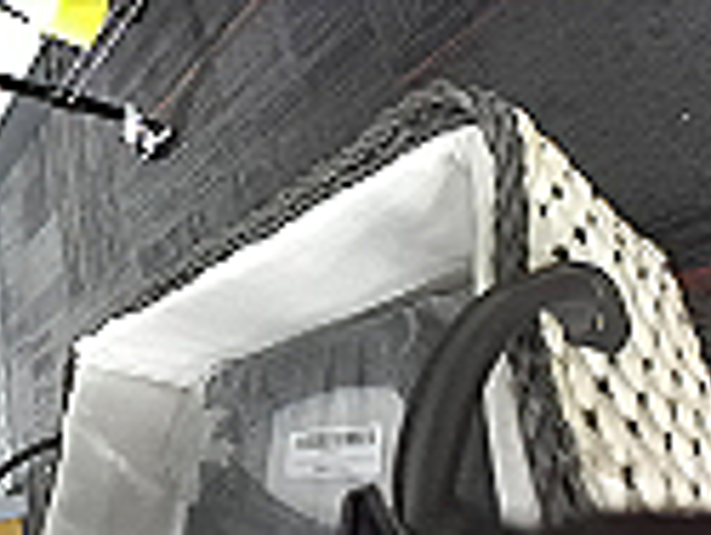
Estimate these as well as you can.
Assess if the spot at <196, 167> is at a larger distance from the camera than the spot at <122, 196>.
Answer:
no
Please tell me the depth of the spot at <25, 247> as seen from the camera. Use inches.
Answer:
around 54.4 in
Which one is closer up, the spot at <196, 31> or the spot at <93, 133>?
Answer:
the spot at <196, 31>
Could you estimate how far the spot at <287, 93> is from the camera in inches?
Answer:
around 28.9 in
